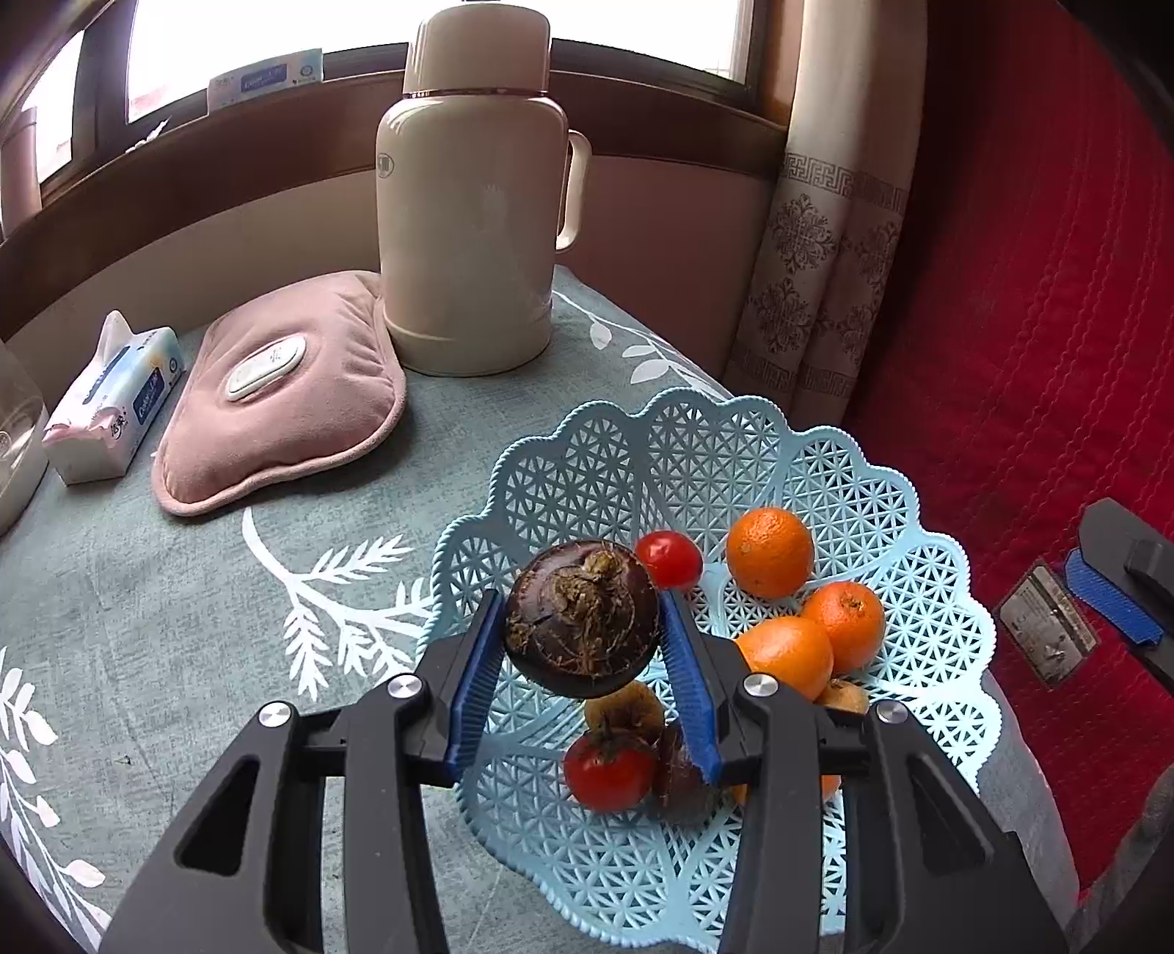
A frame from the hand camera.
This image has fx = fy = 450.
With two side-by-side cameras at this spot, which would have the smaller pixel offset between views: the cream thermos or the dark purple-brown round fruit near (x=582, y=618)?
[A] the dark purple-brown round fruit [B] the cream thermos
B
At a constant speed, which of the cream thermos or the brown fruit near (x=624, y=707) would the camera reach later if heading straight for it?
[A] the cream thermos [B] the brown fruit
A
